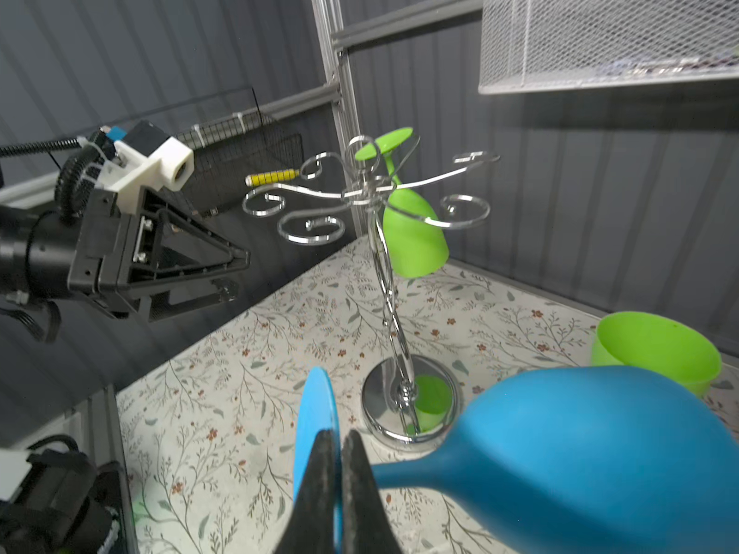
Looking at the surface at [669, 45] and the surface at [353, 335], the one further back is the surface at [353, 335].
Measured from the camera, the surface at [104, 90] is 18.5 inches away.
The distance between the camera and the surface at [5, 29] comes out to 14.9 inches.
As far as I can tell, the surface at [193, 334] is 27.9 inches from the camera.
